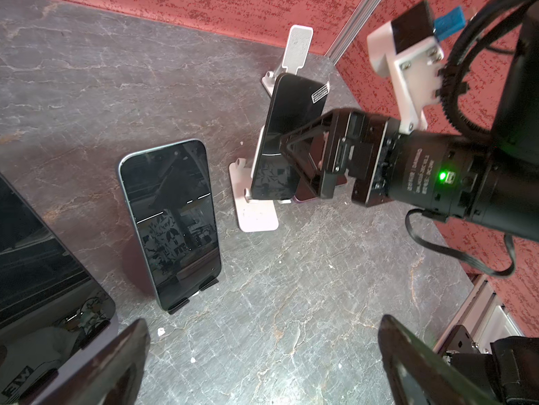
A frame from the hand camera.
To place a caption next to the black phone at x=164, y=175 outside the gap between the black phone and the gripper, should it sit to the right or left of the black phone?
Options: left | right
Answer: left
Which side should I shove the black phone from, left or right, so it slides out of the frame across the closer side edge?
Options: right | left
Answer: right
